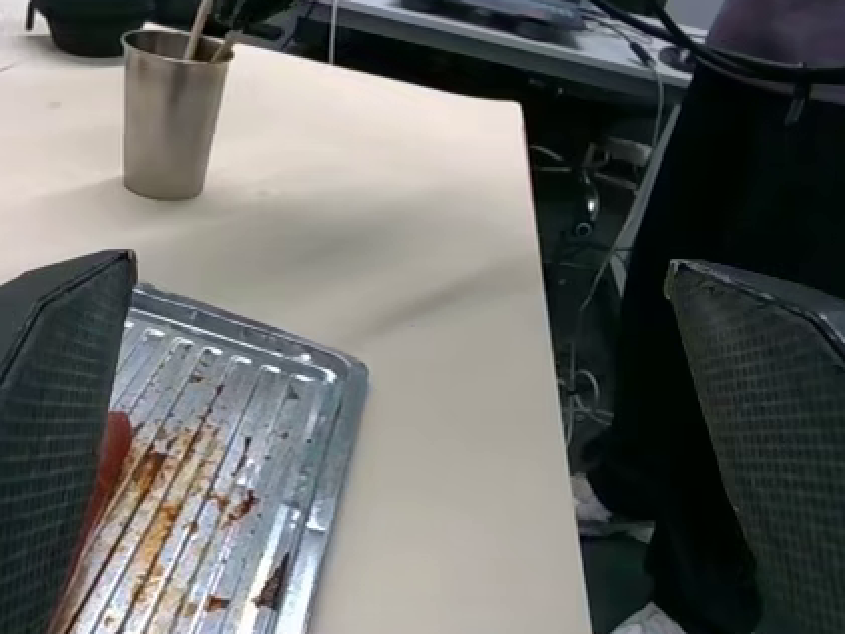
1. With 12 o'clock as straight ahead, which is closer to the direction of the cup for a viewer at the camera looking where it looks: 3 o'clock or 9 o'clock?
9 o'clock
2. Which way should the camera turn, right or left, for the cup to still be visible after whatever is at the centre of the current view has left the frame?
left
